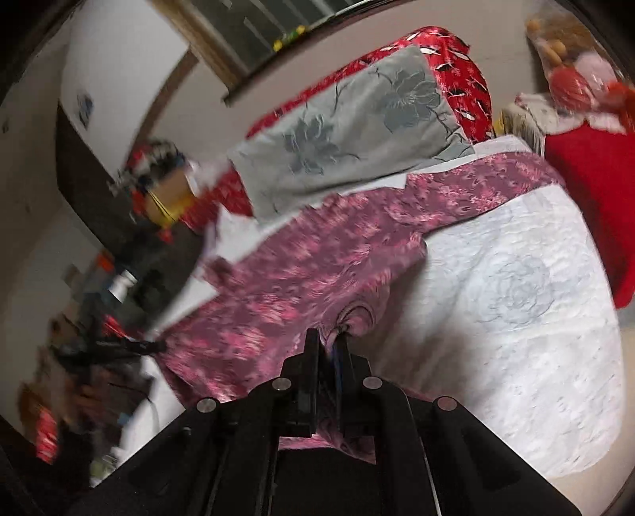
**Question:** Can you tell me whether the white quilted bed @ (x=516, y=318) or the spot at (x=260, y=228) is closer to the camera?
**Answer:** I'd say the white quilted bed @ (x=516, y=318).

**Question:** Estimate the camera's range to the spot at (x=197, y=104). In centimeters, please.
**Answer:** The camera is 86.1 cm from the spot at (x=197, y=104).

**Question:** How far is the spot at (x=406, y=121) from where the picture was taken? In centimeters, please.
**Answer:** I'd say 42.5 cm.

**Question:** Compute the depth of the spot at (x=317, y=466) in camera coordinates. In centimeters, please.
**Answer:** About 19.7 cm from the camera.

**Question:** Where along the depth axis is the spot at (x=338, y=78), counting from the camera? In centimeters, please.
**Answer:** Roughly 47.1 cm.

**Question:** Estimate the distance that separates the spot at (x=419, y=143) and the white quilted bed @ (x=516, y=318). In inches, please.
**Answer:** About 16.0 in, straight-line.

